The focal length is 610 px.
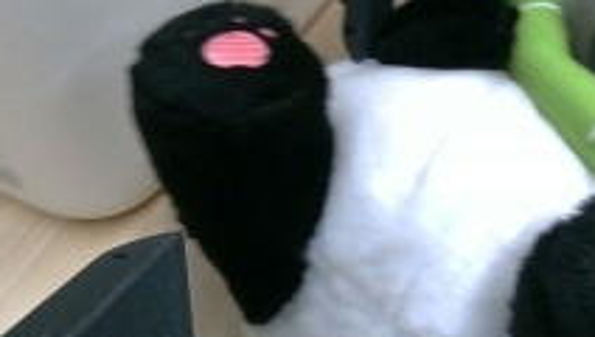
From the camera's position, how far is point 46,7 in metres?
0.174

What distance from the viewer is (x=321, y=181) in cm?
15.3

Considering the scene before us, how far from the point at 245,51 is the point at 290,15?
166 mm

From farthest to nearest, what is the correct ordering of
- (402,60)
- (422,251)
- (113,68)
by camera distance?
(113,68) > (402,60) > (422,251)

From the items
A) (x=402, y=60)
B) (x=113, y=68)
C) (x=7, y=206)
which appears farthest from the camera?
(x=7, y=206)

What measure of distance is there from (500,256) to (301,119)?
0.056 metres

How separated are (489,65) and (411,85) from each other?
0.022 meters

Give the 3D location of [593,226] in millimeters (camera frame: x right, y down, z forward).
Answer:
(60, 11, 116)

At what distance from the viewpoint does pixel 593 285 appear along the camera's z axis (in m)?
0.108

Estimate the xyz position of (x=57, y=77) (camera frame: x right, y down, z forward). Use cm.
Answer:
(-6.8, -2.6, 19.2)

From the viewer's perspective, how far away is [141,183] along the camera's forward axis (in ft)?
0.811

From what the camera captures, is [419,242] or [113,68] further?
[113,68]

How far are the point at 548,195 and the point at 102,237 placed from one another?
181 mm

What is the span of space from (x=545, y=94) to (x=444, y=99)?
0.086ft

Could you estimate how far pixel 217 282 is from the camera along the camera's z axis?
24.3cm

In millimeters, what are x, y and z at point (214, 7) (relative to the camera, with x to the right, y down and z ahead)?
(-20, -40, 162)

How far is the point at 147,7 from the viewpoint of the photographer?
20.3 centimetres

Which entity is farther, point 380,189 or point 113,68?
point 113,68

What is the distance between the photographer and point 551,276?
11.1cm

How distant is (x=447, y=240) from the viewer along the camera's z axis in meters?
0.138

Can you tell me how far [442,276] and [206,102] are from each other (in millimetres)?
66

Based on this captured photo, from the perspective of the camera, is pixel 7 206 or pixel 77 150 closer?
pixel 77 150

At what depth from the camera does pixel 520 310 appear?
11.8 centimetres
